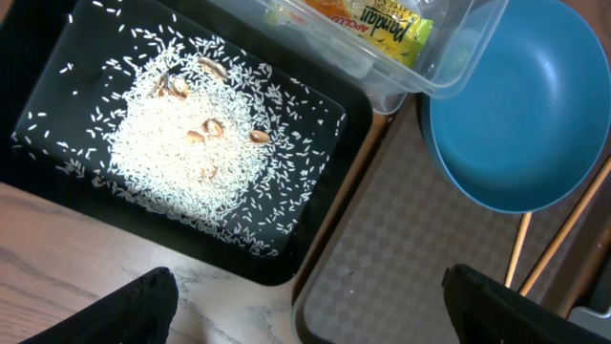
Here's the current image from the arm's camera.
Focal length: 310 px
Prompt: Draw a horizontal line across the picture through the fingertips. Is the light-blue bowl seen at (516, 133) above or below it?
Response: above

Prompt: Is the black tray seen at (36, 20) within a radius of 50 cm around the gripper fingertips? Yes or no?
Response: yes

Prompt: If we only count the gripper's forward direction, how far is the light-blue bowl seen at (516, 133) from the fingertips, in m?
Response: 0.255 m

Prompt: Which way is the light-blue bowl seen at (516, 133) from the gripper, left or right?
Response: right

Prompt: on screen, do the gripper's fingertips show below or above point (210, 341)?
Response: above

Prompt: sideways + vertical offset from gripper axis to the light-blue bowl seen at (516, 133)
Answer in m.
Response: right 0.232 m, down 0.038 m

